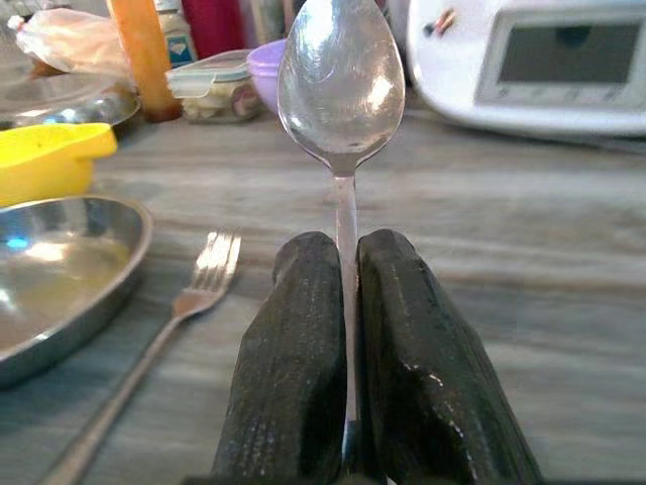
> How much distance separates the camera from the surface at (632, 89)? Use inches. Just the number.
11
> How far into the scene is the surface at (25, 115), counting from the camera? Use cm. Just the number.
40
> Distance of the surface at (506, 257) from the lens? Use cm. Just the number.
20
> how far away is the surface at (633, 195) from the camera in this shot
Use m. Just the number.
0.24
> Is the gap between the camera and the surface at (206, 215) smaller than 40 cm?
yes
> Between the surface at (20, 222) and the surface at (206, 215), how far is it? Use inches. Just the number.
4
